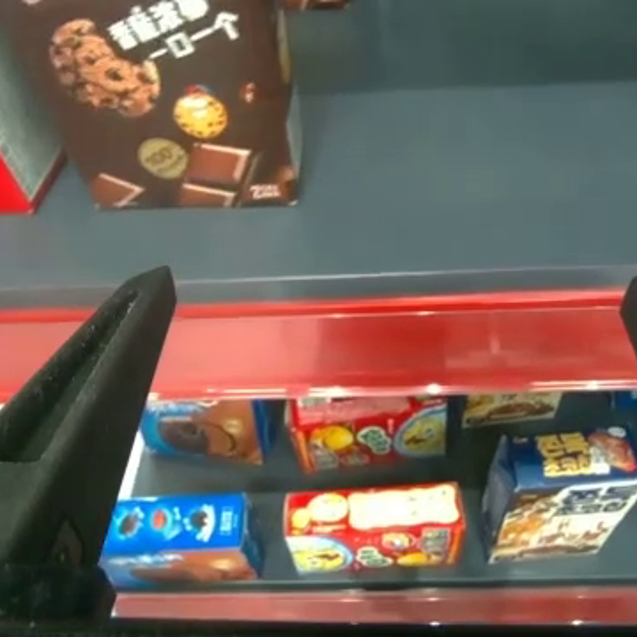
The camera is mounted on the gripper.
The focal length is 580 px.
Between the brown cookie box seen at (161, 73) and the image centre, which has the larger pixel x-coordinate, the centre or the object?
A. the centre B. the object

A. the centre

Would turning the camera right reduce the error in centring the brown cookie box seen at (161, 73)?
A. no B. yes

A. no

